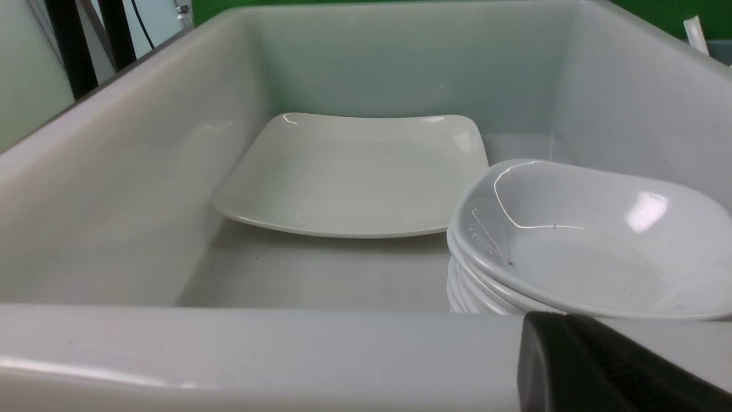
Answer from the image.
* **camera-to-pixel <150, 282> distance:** 35.1 cm
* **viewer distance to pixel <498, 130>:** 61.4 cm
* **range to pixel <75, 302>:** 28.0 cm
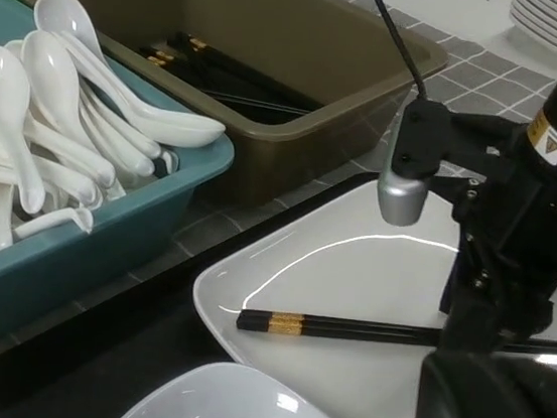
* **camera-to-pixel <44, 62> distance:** 62.0 cm
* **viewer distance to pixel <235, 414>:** 51.0 cm
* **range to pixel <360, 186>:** 71.2 cm
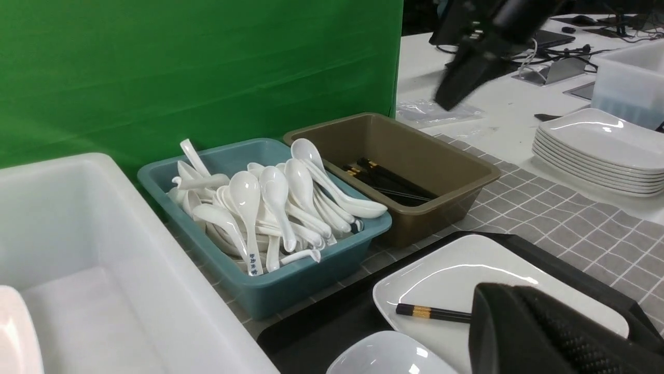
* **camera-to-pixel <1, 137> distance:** 56.3 cm
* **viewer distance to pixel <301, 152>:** 69.6 cm
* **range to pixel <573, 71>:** 163.1 cm
